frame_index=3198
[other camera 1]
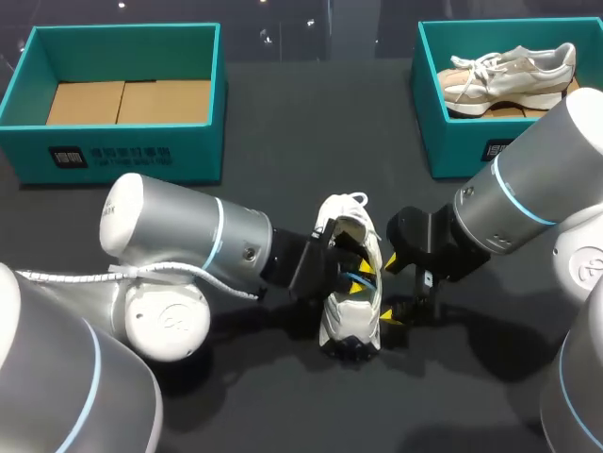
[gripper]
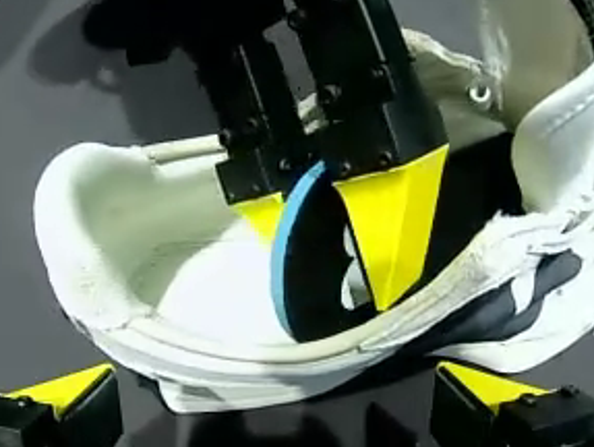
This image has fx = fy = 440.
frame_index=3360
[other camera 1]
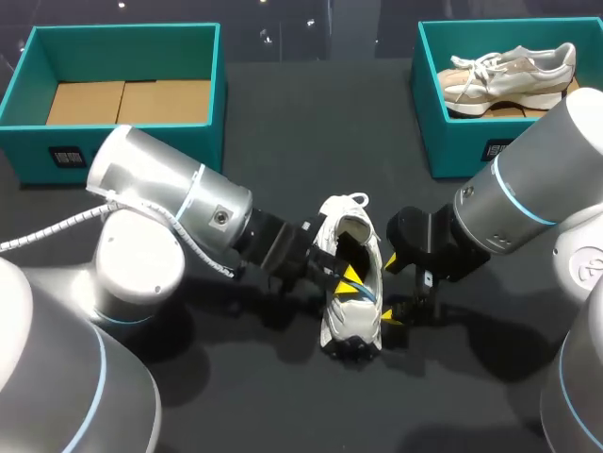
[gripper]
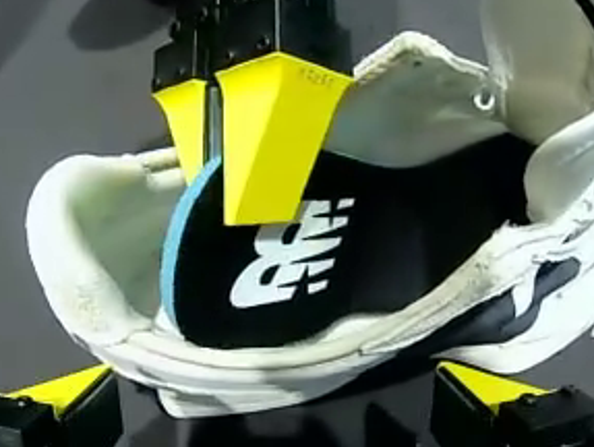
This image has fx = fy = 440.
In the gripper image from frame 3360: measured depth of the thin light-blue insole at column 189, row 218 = 0.097 m.
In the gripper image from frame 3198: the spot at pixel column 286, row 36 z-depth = 0.286 m.
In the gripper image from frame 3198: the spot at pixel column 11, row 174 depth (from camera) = 0.246 m.
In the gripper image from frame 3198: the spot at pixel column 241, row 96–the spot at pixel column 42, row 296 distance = 0.170 m.
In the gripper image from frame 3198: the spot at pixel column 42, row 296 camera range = 0.208 m.
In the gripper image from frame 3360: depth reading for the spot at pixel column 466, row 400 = 0.090 m.
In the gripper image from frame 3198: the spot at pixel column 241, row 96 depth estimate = 0.117 m.
